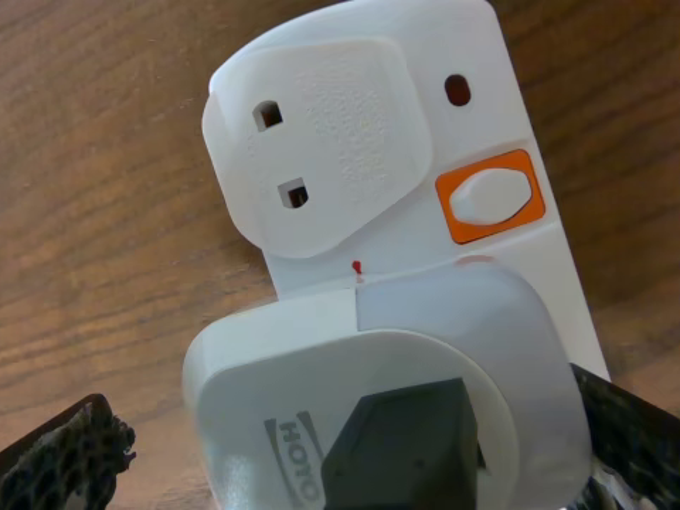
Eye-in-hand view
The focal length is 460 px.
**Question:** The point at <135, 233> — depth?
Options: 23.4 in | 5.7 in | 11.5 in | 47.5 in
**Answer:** 5.7 in

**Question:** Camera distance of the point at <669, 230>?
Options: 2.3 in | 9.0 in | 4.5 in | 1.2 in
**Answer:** 4.5 in

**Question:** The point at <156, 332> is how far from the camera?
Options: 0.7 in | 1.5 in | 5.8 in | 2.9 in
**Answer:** 5.8 in

